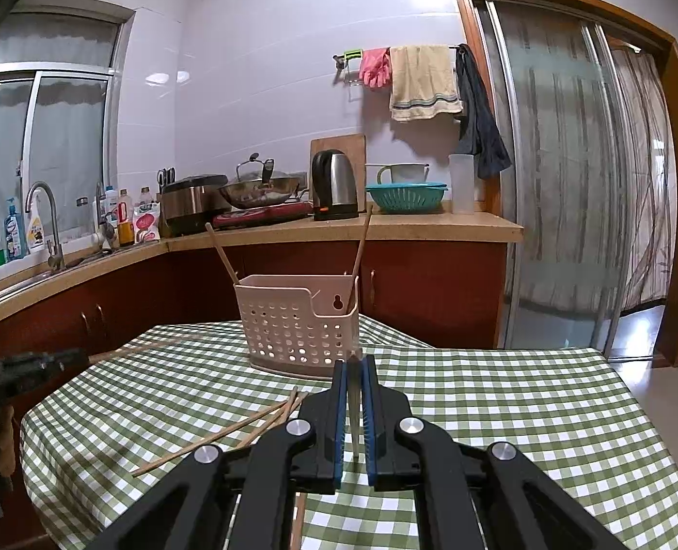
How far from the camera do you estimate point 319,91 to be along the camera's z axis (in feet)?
3.971

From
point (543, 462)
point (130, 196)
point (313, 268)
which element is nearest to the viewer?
point (543, 462)

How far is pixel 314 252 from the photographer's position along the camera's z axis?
2.620ft

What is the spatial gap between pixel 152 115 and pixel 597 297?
2783 millimetres

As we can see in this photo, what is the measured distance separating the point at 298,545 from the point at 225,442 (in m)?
0.169

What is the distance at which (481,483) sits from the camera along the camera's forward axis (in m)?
0.052

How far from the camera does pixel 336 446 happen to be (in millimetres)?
67

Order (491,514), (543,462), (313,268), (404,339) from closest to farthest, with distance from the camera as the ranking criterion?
(491,514) < (543,462) < (404,339) < (313,268)

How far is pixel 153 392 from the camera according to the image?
0.396 metres

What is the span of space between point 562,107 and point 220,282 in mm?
1825

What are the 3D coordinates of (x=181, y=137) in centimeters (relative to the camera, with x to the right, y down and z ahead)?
(-98.2, -86.5, 151.8)

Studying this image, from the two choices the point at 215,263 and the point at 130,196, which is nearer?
the point at 215,263

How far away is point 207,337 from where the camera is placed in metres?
0.594

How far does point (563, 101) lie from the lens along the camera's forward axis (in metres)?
1.037

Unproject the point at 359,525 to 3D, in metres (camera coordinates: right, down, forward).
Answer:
(0.016, 0.216, 0.190)

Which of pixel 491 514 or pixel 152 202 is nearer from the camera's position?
pixel 491 514

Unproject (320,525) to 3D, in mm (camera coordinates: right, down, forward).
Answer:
(-20, 218, 192)

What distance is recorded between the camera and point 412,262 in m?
0.720

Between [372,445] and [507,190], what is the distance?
1.373 metres

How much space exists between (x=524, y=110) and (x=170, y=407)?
5.844 feet

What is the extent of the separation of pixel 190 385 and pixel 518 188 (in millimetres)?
1378

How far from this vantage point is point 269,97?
1.289 metres
